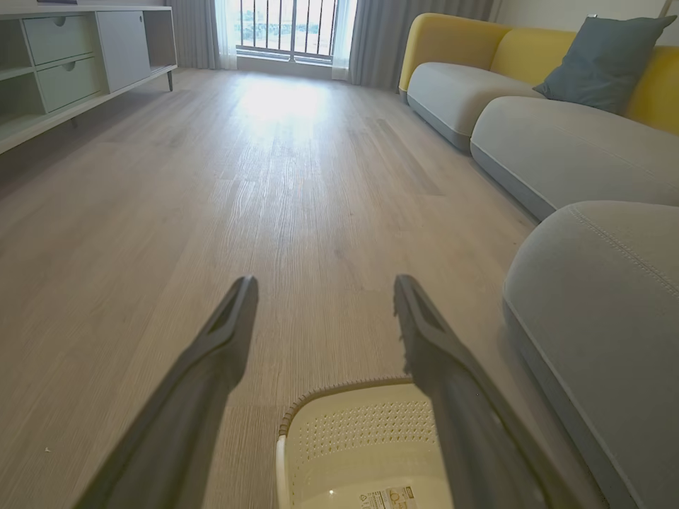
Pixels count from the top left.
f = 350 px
> Say which is more distant from the camera: the spot at pixel (658, 333) or the spot at pixel (515, 230).
The more distant is the spot at pixel (515, 230).
> Calculate the distance from the spot at pixel (552, 41) to the spot at pixel (515, 230). [m] Round it.
1.4 metres or so.
> Give me the depth of the spot at pixel (263, 109). [m] Round it.
2.1 metres from the camera.
> how about the spot at pixel (312, 111), is it farther than 3.8 metres from the camera
Yes or no?
No.
